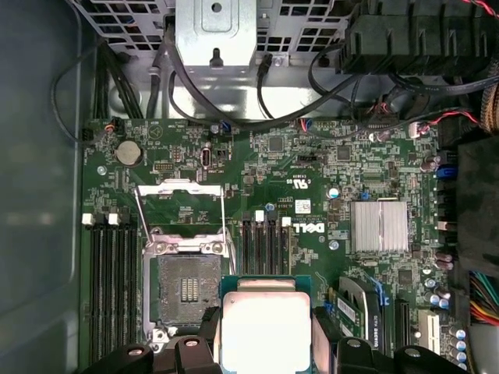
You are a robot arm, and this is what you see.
To switch this shot from landscape to portrait, suppose you rotate it a quarter turn to the left, counterclockwise. Would the heatsink at 380,226 then sit above or below the cpu at 264,322? Answer: above
Which side of the open socket at 185,289 would I tap, left or right as seen in the image, to move it farther from the heatsink at 380,226? Answer: right
If someone behind the camera can't find the cpu at 264,322, should I say check to the left or right of the open socket at 185,289? Answer: right
Which of the cpu at 264,322 or the open socket at 185,289 could the wrist camera touch with a longer straight move? Answer: the open socket
Is it correct to say that the heatsink at 380,226 sits nearer to the camera than the cpu at 264,322? Answer: no
